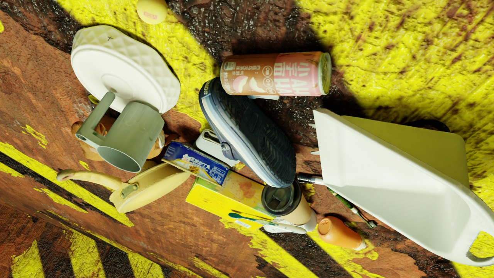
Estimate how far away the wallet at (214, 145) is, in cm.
72.8
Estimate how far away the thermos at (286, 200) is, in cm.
79.9
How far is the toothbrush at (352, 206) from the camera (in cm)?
79.1
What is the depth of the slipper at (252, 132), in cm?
61.2
